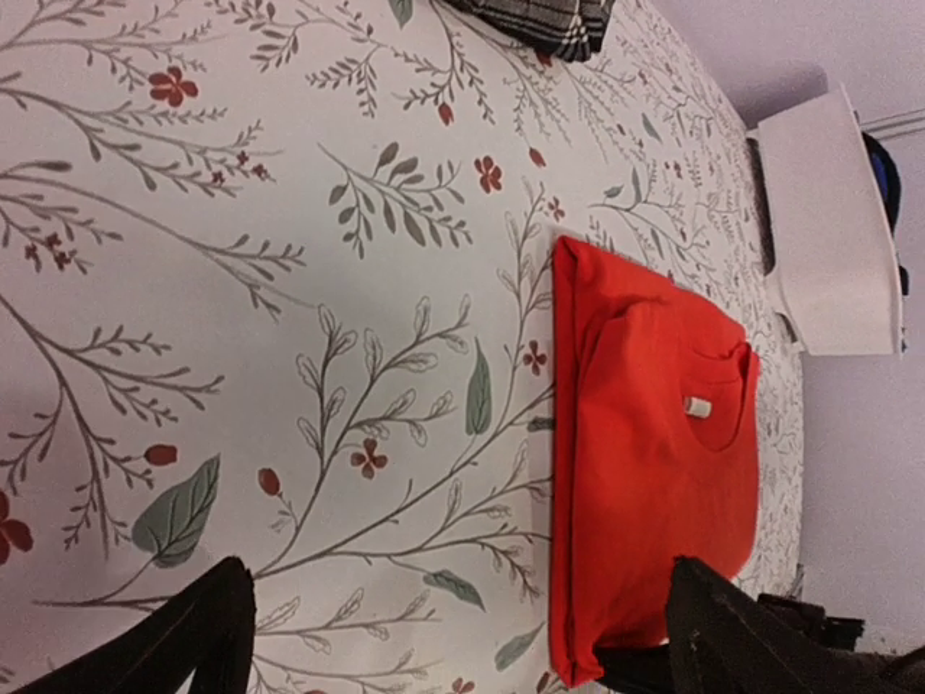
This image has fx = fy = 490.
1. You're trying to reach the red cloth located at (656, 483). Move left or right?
Right!
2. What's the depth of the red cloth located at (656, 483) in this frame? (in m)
It's 0.217 meters away.
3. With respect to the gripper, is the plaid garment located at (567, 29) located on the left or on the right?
Confirmed: right.
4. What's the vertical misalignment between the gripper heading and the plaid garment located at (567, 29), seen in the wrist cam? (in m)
Go 0.136 meters up.
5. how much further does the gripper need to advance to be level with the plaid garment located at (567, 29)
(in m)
About 0.184 meters, forward only.
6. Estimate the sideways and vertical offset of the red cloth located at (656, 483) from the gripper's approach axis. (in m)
You'd move 0.094 meters right and 0.068 meters down.
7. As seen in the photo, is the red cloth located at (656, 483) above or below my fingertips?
In the photo, the red cloth located at (656, 483) is above the fingertips.
